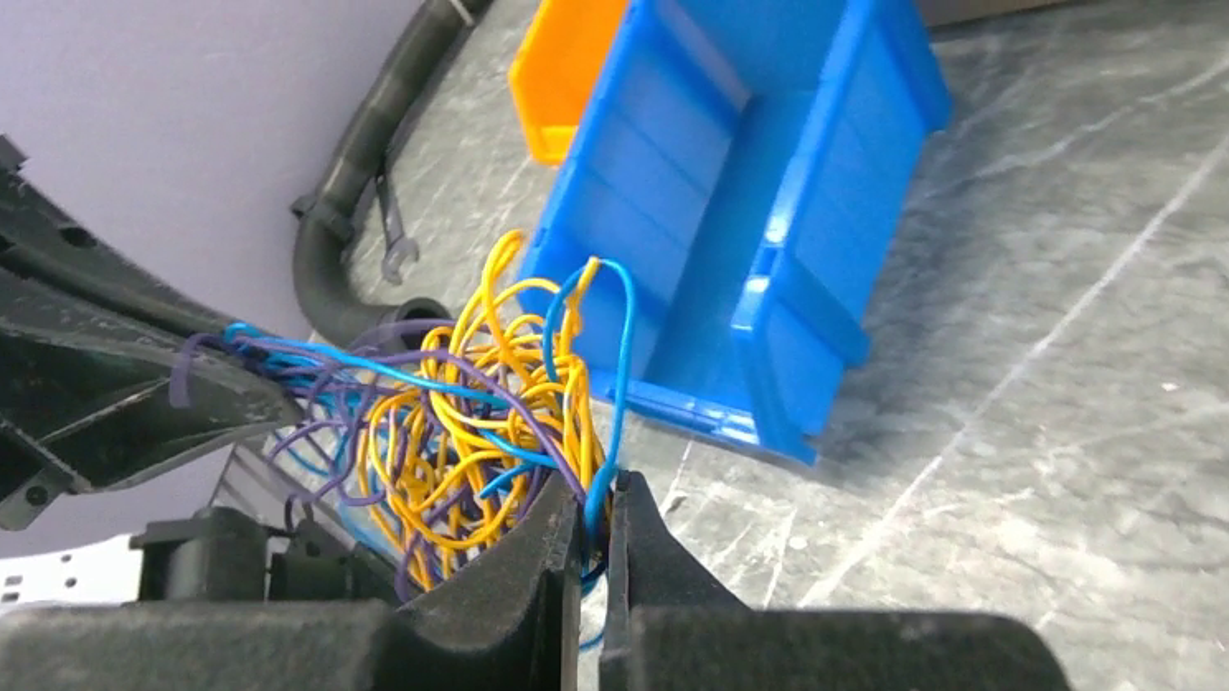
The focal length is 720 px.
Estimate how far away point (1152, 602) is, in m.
0.27
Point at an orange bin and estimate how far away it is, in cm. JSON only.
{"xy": [563, 53], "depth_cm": 52.9}
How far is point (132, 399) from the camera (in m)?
0.21
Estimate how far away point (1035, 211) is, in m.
0.34
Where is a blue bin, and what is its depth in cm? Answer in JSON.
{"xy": [771, 99], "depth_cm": 45.6}
